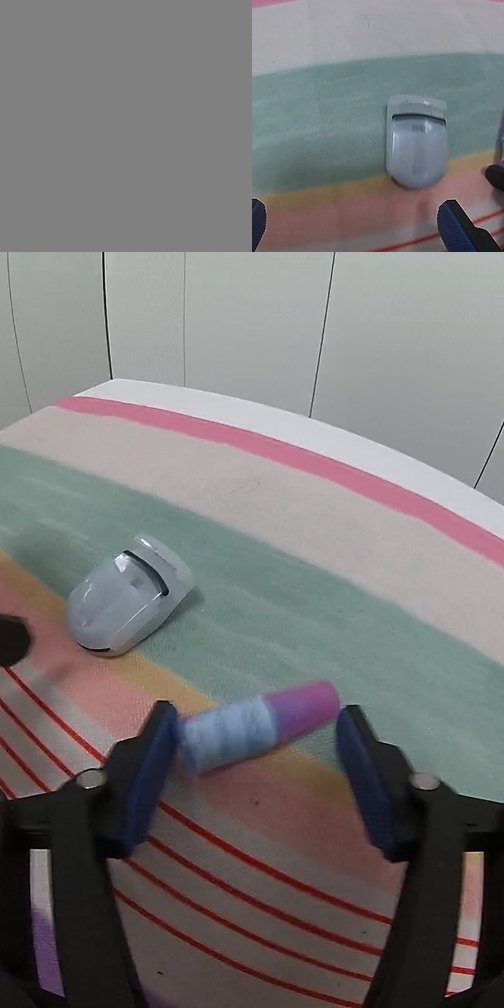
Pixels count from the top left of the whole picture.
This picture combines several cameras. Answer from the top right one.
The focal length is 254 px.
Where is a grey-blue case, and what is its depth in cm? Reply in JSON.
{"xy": [415, 145], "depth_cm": 14.1}
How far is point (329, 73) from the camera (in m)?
0.173
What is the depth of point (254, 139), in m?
0.152
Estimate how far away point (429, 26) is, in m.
0.200
